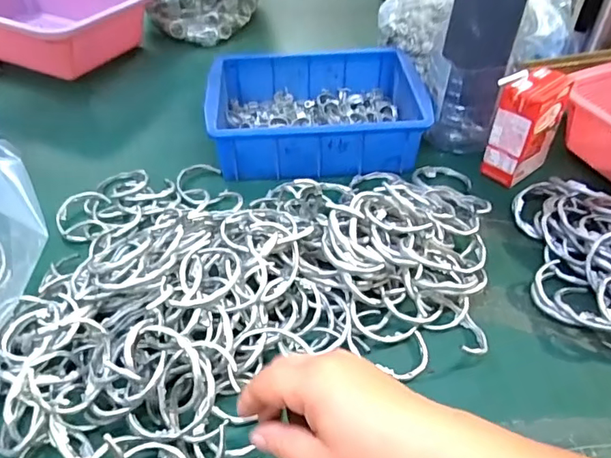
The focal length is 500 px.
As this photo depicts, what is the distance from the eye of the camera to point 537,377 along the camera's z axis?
39.4 centimetres

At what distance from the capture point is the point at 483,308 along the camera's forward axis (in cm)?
44.3

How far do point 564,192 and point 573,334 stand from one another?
158 mm

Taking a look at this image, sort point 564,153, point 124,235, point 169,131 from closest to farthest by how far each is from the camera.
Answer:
point 124,235, point 564,153, point 169,131

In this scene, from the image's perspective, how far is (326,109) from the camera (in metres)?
0.629

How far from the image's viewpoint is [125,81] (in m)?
0.732

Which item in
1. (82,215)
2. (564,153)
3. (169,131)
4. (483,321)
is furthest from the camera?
(169,131)

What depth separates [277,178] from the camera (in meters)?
0.560

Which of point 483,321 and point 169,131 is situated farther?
point 169,131

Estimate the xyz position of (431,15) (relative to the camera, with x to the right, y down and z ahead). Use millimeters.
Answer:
(163, -277, 653)

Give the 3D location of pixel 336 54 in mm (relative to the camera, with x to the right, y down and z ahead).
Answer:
(39, -222, 637)

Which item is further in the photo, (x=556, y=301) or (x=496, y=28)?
(x=496, y=28)

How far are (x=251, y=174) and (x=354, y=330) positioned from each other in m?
0.228

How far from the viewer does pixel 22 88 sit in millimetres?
698

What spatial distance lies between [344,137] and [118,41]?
0.406 meters

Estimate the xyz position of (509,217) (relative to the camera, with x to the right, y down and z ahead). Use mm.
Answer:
(208, -11, 518)

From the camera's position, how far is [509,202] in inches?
21.12

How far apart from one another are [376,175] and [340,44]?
15.72 inches

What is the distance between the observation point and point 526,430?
0.370 metres

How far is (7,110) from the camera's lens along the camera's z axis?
65.6cm

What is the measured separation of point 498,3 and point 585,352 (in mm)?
353

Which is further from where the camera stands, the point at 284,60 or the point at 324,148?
the point at 284,60

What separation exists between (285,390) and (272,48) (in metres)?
0.678
